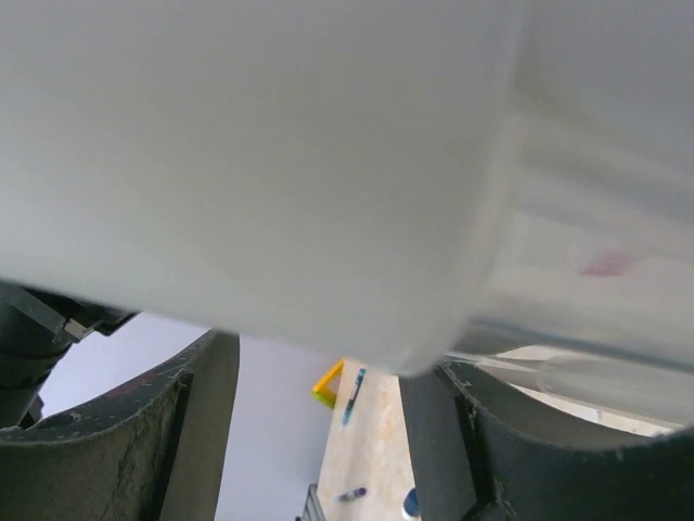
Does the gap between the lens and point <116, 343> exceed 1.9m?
No
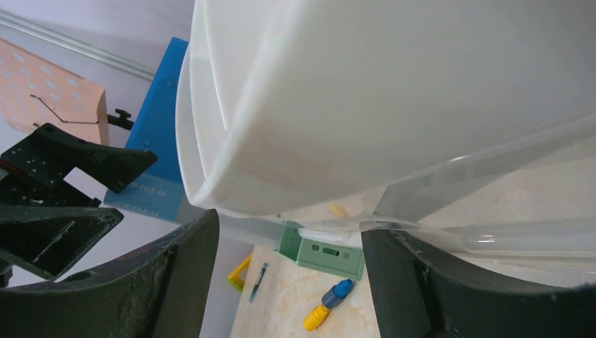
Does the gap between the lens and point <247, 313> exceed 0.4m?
Yes
